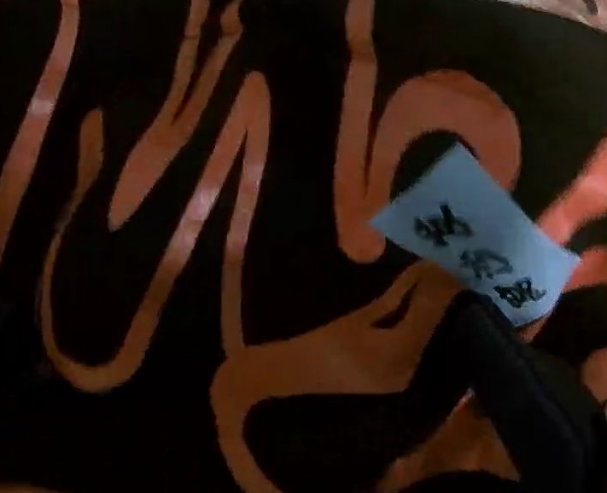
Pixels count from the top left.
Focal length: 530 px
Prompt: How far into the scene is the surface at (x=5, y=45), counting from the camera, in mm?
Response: 97 millimeters

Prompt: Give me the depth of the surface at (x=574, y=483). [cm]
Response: 7 centimeters

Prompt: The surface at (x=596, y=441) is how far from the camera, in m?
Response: 0.08 meters

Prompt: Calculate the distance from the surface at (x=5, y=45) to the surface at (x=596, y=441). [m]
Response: 0.14 meters

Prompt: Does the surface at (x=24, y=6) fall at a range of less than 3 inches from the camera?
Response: No

